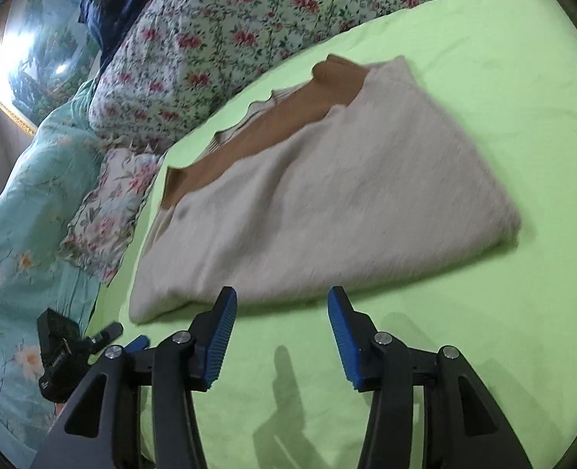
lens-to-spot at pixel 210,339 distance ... 7.9 centimeters
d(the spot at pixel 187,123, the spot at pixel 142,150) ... 19.8 centimeters
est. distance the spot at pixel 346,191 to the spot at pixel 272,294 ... 9.3 centimeters
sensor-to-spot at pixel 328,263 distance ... 15.7 centimeters
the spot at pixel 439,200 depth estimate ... 12.4 centimeters
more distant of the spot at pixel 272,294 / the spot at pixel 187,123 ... the spot at pixel 187,123
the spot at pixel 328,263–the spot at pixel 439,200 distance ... 8.3 centimeters
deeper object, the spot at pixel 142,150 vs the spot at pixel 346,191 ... the spot at pixel 142,150
